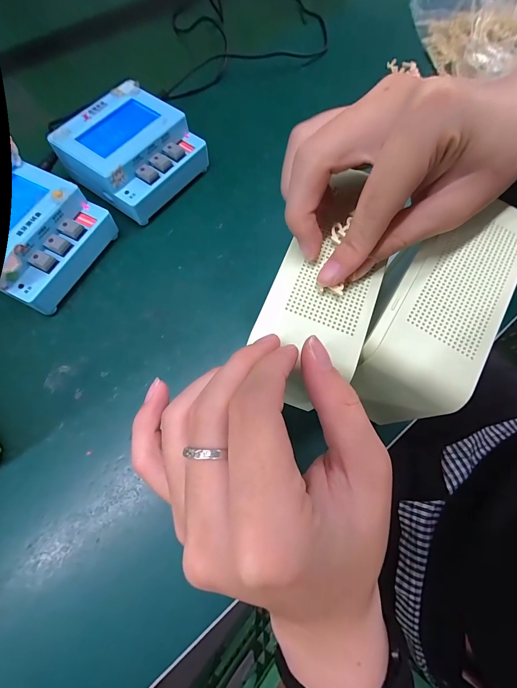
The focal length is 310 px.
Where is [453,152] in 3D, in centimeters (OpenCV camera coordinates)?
(7.7, -7.6, 12.0)

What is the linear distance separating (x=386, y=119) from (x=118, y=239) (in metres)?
0.250

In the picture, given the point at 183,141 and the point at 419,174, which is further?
the point at 183,141

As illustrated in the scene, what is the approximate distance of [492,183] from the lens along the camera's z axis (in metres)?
0.134

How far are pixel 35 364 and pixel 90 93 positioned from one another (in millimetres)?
459

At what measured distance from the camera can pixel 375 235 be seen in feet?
0.452

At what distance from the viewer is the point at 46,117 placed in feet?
1.440

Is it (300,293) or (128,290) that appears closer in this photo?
(300,293)

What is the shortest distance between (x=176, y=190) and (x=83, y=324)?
0.511 feet

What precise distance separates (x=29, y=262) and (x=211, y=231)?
154mm

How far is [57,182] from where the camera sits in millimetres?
251

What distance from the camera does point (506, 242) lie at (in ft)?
0.577

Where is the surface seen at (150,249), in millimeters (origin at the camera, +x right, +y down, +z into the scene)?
(-102, -89, 288)

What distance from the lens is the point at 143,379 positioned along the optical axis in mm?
246

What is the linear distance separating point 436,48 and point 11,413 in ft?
2.035

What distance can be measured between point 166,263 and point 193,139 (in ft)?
0.418

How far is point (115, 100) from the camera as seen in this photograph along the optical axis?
0.948ft

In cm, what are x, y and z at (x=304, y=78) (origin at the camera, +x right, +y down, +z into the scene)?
(5.9, -33.8, 38.8)

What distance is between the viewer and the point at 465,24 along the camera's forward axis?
39.7 cm

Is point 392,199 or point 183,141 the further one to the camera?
point 183,141

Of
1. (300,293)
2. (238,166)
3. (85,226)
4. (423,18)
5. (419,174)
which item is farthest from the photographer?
(423,18)

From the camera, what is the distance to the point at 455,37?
39.8 cm

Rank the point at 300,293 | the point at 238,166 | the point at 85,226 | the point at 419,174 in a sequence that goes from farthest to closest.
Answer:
1. the point at 238,166
2. the point at 85,226
3. the point at 300,293
4. the point at 419,174
